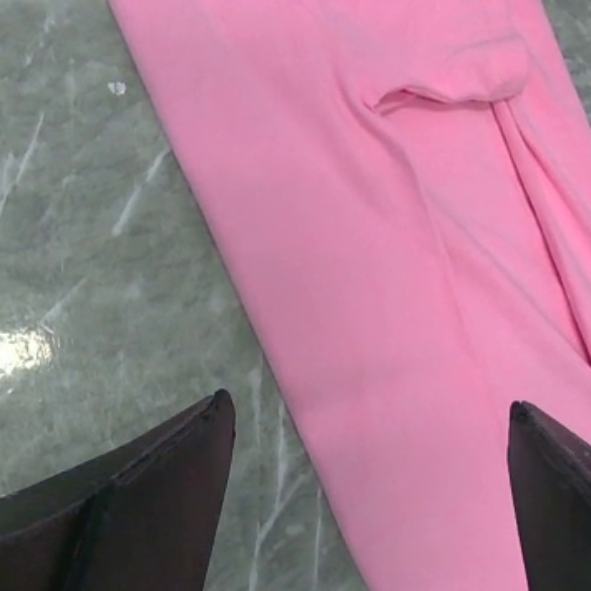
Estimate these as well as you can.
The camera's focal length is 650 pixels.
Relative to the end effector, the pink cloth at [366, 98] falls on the left.
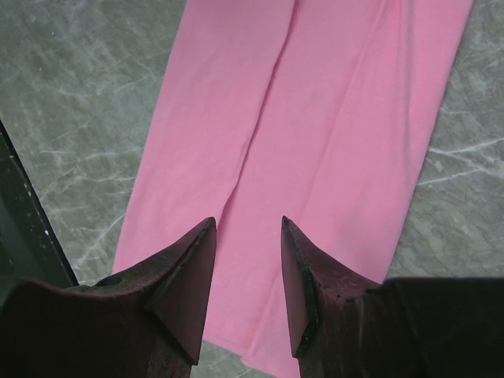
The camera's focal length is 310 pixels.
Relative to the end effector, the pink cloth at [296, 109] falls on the right.
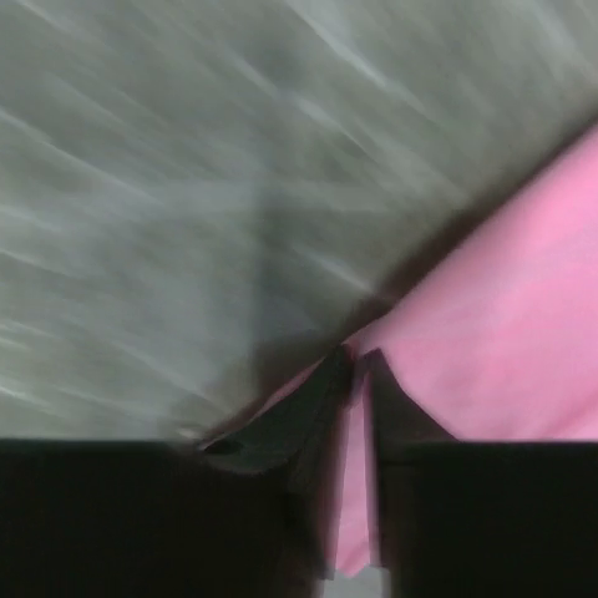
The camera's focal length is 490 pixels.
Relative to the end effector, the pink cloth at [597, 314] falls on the right.
